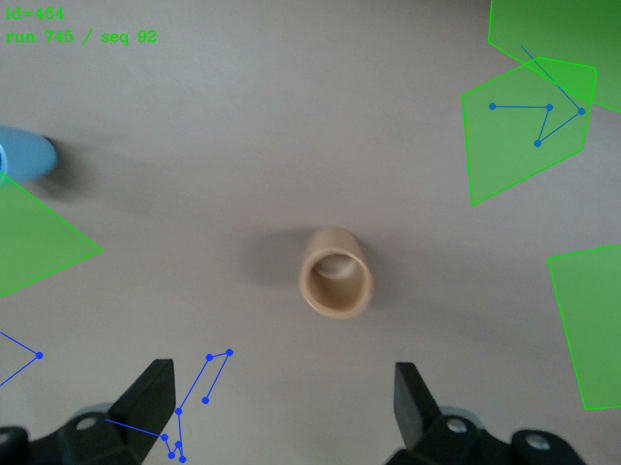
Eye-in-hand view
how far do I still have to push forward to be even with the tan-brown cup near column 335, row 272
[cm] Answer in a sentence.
The gripper's remaining advance to be level with the tan-brown cup near column 335, row 272 is 37.3 cm.
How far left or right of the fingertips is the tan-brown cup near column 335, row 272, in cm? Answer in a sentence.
Compared with the fingertips, the tan-brown cup near column 335, row 272 sits off to the side by 4.8 cm right.
